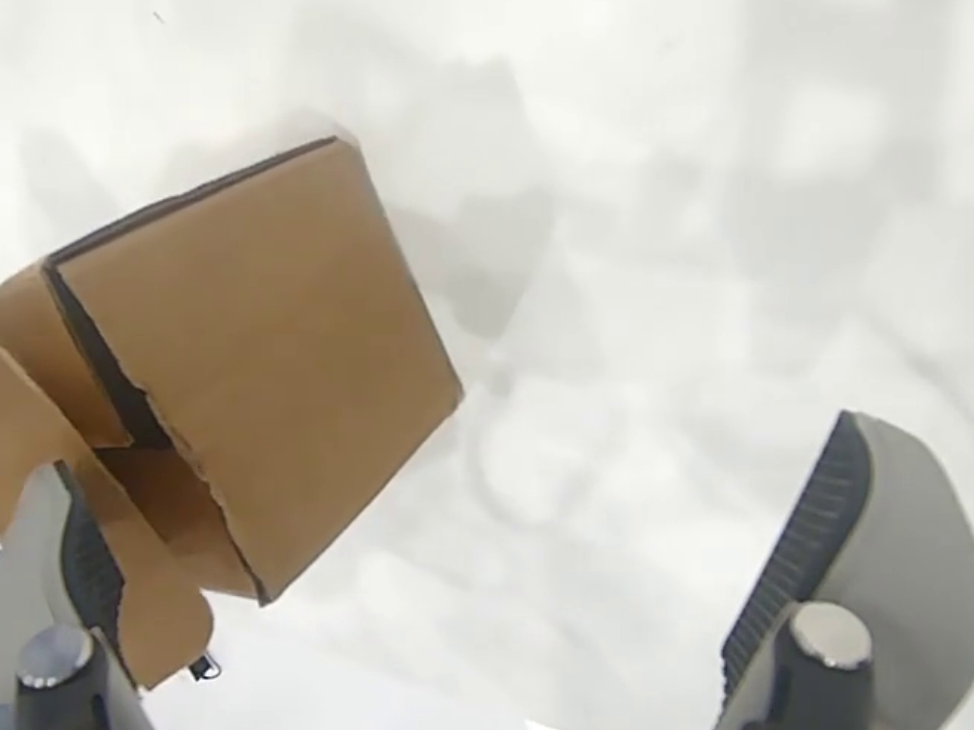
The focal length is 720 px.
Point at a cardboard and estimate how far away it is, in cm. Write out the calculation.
Position in the image: (237, 353)
Endpoints: (91, 235), (272, 598)
Span in pixels = √((272 - 91)² + (598 - 235)²) = 406 px
Physical span ≈ 8.1 cm
Distance = focal length × physical span / span in pixels = 720 × 8.1 / 406 = 14.4 cm
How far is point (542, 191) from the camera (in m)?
0.15
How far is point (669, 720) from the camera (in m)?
0.23
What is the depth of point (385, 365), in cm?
17.8
